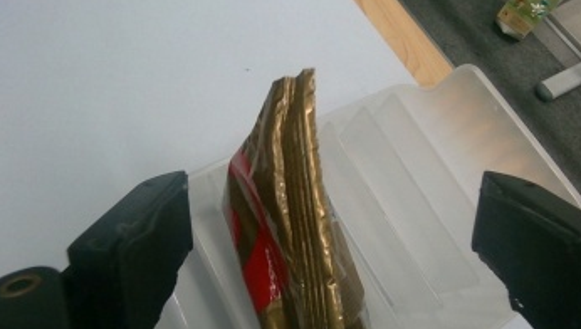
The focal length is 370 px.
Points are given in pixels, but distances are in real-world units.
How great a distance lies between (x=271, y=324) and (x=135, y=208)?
3.9cm

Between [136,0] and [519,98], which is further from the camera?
[519,98]

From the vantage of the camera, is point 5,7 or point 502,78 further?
point 502,78

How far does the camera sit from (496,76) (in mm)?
1147

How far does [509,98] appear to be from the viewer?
44.11 inches

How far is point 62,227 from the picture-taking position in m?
0.240

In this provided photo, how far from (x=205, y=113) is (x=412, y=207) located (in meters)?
0.169

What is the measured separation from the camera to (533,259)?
0.246ft

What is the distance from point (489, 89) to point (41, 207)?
29.4 centimetres

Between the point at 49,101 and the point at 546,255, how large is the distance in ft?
1.018

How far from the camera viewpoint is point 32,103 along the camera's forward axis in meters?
0.269

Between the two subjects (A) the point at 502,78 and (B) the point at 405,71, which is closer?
(B) the point at 405,71

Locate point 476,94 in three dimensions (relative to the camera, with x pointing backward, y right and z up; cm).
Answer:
(-22.3, 11.5, 4.3)

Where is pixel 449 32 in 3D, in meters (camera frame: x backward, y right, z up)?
(-1.191, 0.524, 0.435)

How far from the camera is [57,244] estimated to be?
0.773ft

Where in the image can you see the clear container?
(415,214)

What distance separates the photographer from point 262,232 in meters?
0.086

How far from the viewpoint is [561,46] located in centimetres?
123.3
